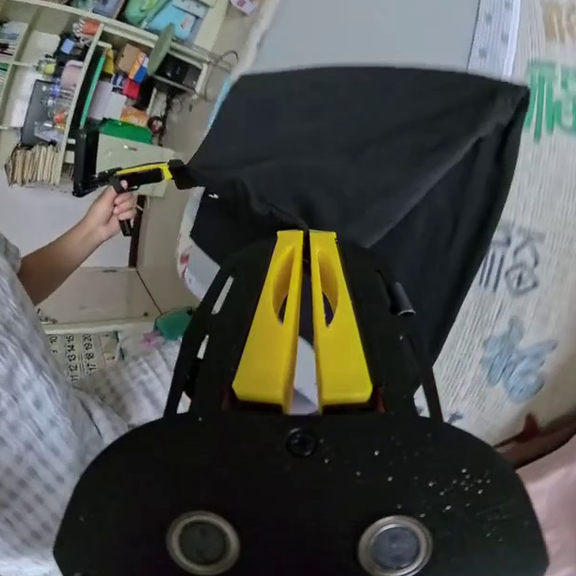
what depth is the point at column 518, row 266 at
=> 25.9 centimeters
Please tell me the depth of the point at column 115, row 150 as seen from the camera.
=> 198.6 centimeters
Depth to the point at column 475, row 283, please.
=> 30.4 centimeters
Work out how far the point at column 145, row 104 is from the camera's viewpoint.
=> 223.3 centimeters
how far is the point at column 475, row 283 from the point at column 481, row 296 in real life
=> 2.0 centimeters
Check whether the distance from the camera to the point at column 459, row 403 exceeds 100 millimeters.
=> Yes
